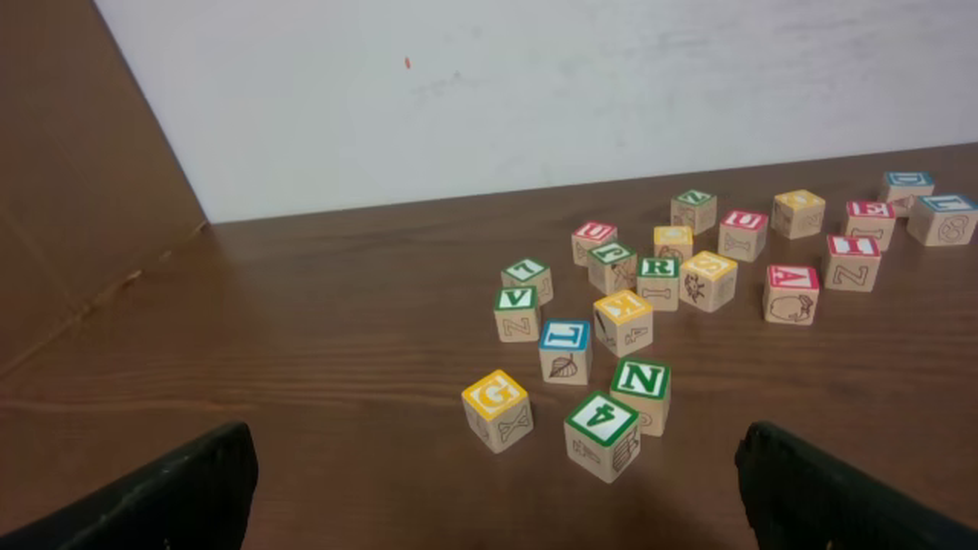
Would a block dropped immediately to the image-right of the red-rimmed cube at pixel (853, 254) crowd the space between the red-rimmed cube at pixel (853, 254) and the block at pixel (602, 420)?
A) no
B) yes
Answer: A
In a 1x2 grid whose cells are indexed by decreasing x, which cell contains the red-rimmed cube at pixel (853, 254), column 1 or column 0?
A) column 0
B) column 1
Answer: A
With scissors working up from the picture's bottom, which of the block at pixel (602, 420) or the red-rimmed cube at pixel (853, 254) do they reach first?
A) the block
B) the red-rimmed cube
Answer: A
